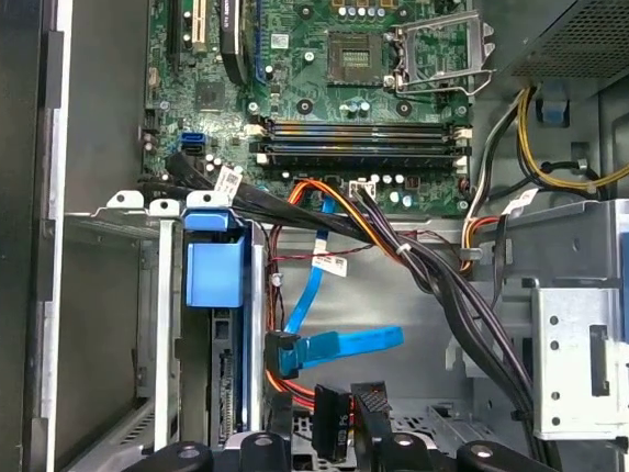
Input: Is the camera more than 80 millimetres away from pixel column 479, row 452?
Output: Yes.
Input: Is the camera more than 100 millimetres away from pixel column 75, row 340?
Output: Yes.
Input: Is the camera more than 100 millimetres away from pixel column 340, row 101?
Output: Yes.
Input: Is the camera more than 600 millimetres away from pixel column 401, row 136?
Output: No.
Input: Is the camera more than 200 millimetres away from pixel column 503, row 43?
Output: Yes.
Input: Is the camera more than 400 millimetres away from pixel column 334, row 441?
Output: No.
